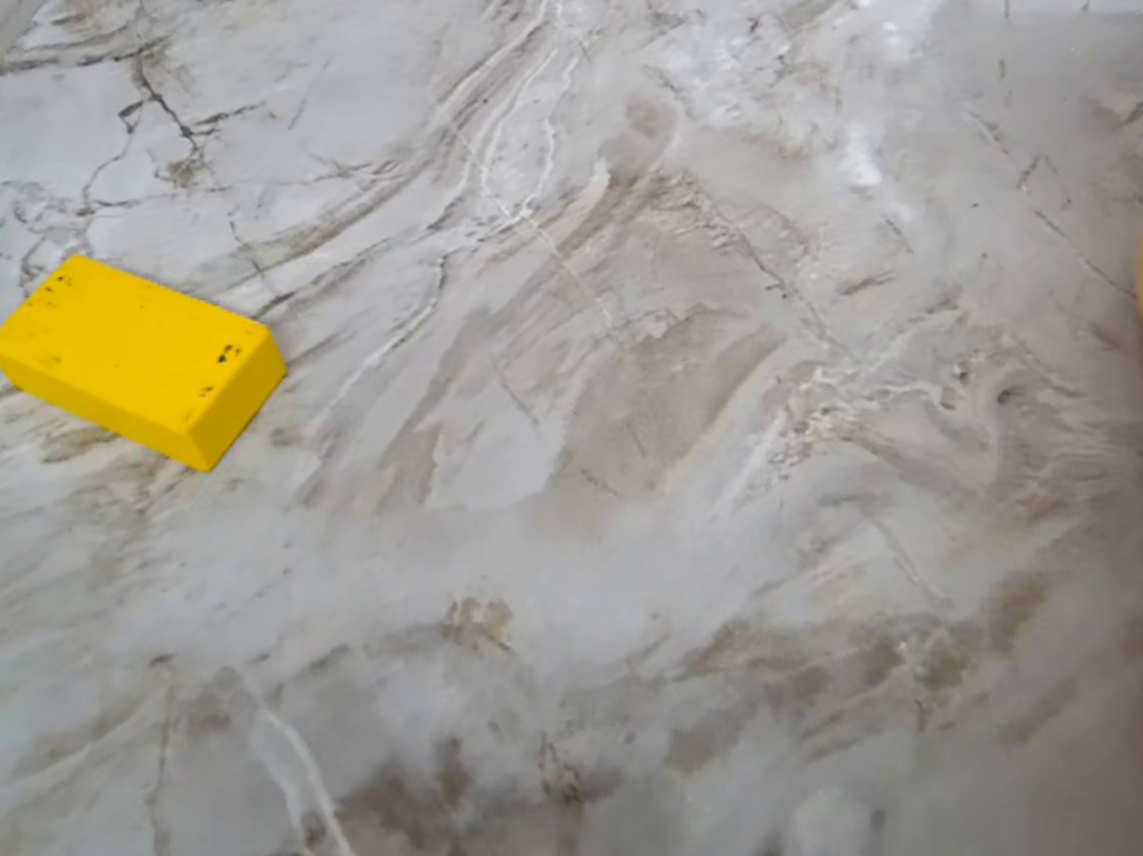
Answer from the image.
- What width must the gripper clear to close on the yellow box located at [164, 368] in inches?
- 1.3 in
